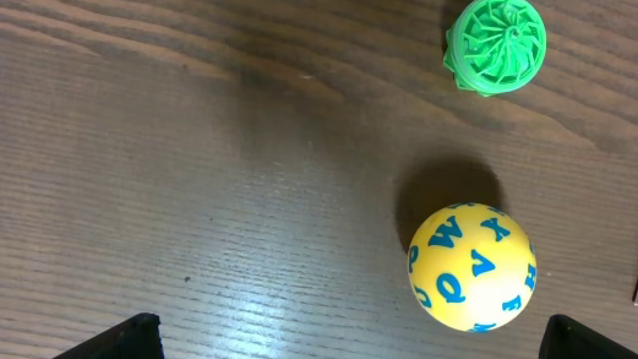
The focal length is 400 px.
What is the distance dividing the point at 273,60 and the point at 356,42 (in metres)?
0.048

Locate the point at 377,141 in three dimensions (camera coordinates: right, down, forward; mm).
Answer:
(35, -22, 232)

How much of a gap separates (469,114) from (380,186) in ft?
0.225

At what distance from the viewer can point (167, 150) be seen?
0.749 feet

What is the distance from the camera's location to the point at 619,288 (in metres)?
0.243

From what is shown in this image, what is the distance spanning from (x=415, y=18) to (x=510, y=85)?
0.216ft

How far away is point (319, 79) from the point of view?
22.9 cm

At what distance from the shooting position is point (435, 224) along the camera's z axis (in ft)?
0.642

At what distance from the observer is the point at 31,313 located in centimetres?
23.1

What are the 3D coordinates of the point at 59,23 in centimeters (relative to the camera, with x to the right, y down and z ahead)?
(-13.7, -8.2, 22.3)

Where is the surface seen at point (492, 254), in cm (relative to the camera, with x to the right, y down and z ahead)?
(8.0, 3.4, 17.5)

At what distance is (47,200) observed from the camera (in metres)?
0.228

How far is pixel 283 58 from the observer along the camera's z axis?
227mm

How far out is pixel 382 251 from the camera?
236mm

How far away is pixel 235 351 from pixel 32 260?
124 mm

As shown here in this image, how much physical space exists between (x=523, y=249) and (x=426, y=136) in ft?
0.279

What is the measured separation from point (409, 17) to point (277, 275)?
16.8cm

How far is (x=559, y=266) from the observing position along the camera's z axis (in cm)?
24.1
